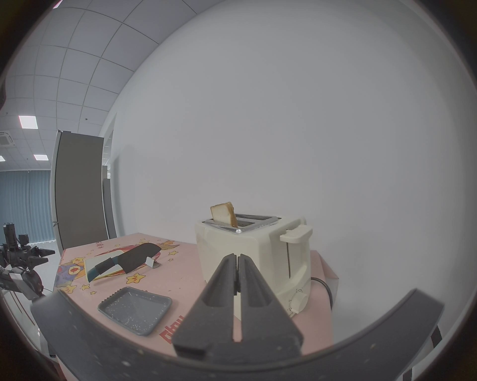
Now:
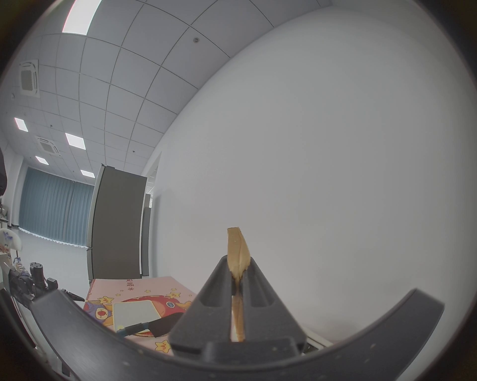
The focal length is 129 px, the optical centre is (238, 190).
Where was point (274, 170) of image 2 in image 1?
[227, 103]
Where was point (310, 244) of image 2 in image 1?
[258, 156]
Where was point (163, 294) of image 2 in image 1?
[133, 244]
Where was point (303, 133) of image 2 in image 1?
[253, 73]
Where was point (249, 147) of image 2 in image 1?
[207, 88]
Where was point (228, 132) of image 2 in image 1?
[188, 78]
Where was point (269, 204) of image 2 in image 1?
[223, 130]
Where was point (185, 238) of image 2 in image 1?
[147, 186]
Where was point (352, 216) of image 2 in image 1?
[291, 131]
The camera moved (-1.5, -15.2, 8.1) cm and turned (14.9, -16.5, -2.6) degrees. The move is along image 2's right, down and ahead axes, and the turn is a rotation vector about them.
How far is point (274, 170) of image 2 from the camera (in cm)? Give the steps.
In image 1: (227, 103)
Lens distortion: too large to triangulate
Estimated depth: about 45.5 cm
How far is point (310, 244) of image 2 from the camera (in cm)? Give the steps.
In image 1: (258, 156)
Lens distortion: too large to triangulate
Estimated depth: about 32.0 cm
